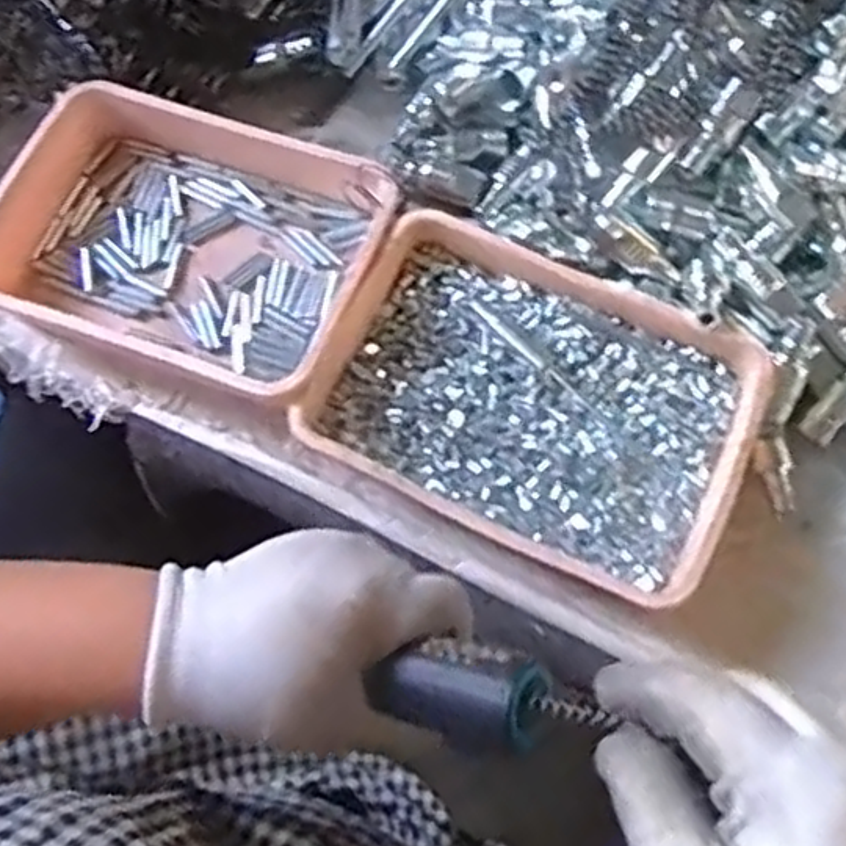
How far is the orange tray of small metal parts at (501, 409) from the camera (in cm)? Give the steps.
Edge pixels: (340, 318), (738, 490)
Real size ~ 21.0 cm
Apparent size = sqrt((738 - 340)**2 + (490 - 318)**2) = 434 px
Focal length ~ 1000 px
Distance from the camera = focal length * real size / apparent size = 1000 * 21.0 / 434 = 48.4 cm
